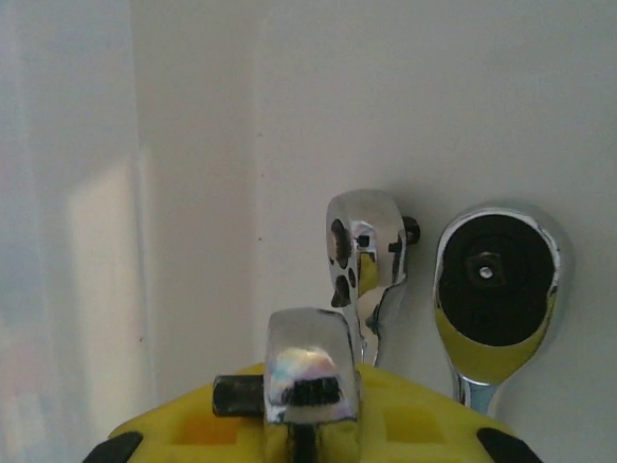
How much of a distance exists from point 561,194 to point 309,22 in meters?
0.09

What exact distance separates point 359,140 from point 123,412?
0.776 ft

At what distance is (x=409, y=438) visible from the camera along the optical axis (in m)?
0.07

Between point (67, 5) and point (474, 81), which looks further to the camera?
point (67, 5)

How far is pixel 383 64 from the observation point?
11.4 cm

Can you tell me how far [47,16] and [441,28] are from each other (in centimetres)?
24.6

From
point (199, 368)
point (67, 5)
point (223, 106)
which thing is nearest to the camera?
point (223, 106)

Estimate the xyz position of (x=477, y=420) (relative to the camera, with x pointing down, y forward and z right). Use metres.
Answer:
(0.030, 0.066, 0.027)

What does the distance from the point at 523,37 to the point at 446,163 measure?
32mm

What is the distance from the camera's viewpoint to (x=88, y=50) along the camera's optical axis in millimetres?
216

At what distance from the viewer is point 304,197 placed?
139mm

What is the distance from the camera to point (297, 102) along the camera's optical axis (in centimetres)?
13.4

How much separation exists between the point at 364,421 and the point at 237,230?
108mm

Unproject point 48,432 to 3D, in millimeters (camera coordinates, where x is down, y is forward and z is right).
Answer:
(181, 367, -234)

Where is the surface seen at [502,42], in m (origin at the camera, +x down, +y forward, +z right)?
(-0.043, 0.096, 0.045)

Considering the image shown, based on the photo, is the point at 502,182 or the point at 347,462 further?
the point at 502,182

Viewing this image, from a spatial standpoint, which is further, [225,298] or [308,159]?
[225,298]

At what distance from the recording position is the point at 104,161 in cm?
22.3

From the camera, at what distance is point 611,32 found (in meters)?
0.08

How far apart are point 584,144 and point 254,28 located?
0.11 m

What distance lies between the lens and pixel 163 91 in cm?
18.0

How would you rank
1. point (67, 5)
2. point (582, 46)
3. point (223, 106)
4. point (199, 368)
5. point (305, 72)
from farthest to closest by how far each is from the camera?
point (67, 5) → point (199, 368) → point (223, 106) → point (305, 72) → point (582, 46)

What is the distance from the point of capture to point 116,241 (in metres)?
0.23
